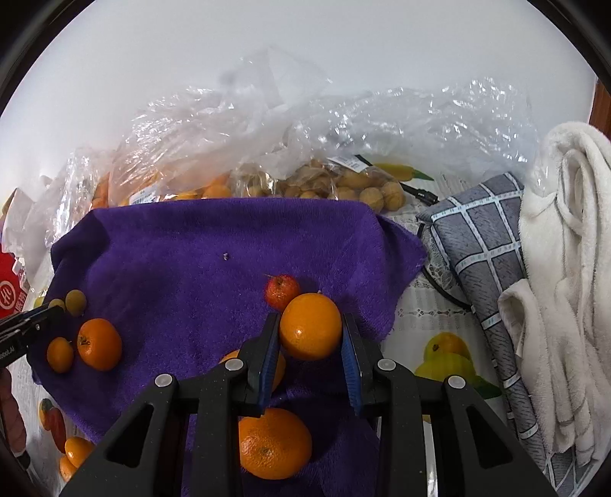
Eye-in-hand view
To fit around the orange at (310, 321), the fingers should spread 0.029 m.
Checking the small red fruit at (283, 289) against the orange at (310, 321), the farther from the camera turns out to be the small red fruit.
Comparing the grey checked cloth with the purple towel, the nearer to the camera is the grey checked cloth.
